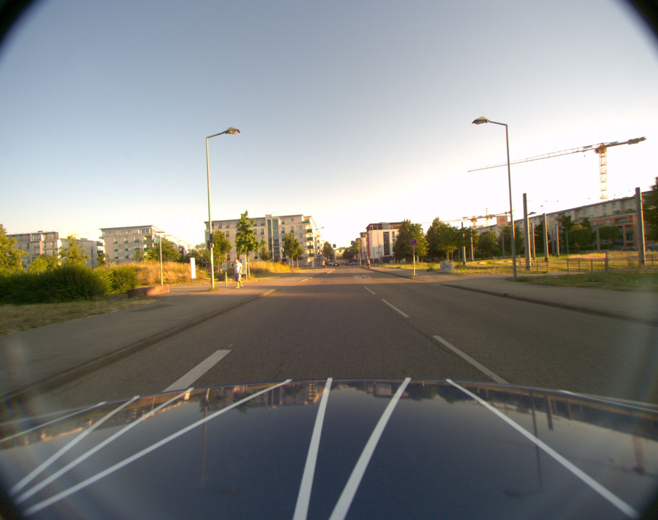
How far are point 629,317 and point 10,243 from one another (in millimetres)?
42281

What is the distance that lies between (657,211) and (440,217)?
37.7 metres

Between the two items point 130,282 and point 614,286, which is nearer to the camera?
point 614,286

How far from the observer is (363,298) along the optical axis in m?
10.1

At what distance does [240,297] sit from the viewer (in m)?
10.5

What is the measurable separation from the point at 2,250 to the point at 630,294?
43.7m

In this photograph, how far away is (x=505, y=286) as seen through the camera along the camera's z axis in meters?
11.5

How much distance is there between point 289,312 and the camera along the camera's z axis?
25.4ft

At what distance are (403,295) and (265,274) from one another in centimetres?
2127

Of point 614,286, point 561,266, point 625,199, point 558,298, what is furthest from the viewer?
point 625,199

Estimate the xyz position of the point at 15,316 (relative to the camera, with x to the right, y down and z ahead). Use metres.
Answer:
(-10.23, 1.74, 7.51)

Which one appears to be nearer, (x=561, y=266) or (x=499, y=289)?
(x=499, y=289)

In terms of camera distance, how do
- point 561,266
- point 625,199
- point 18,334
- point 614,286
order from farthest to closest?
point 625,199 > point 561,266 > point 614,286 > point 18,334

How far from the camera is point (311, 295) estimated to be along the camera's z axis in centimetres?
1131

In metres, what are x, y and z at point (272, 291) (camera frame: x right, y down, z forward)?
(-3.26, 1.62, 13.14)

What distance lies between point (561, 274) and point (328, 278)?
16794mm

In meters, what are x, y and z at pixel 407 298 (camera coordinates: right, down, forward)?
(3.30, 1.53, 9.86)

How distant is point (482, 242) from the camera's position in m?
56.6

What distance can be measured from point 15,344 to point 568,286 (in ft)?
60.0

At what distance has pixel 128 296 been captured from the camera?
12182mm

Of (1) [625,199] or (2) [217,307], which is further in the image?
(1) [625,199]

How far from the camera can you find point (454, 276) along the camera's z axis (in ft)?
58.5

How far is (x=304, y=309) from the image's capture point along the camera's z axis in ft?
26.9
